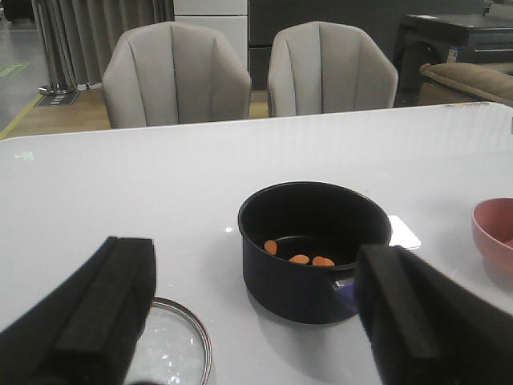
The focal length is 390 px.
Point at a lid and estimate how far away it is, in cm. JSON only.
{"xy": [173, 349], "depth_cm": 39.6}
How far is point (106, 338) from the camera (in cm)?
7.4
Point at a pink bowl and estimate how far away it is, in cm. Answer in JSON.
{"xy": [492, 216], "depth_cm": 53.3}
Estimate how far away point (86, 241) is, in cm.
55.0
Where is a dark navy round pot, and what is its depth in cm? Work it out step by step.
Pixel: (313, 218)
Opposite edges: (273, 312), (334, 185)
Size in the image = sqrt((334 - 273)**2 + (312 - 185)**2) = 141 px
Physical size ~ 17.6 cm
Distance from the camera = focal length * physical size / size in the image = 390 * 17.6 / 141 = 48.7 cm
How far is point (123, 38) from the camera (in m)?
1.334
